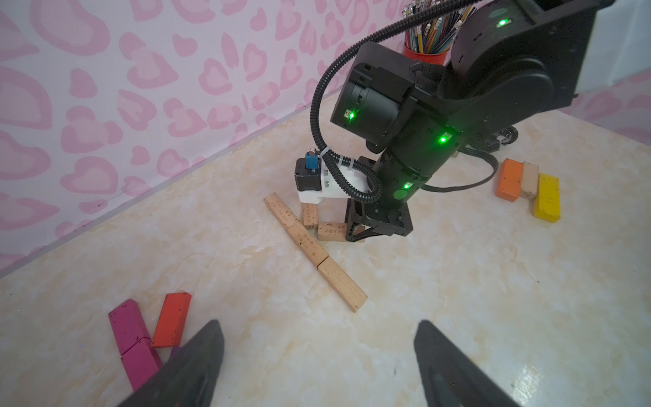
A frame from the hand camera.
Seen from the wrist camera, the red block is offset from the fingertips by 7 in left.
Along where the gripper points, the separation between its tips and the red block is 5 in.
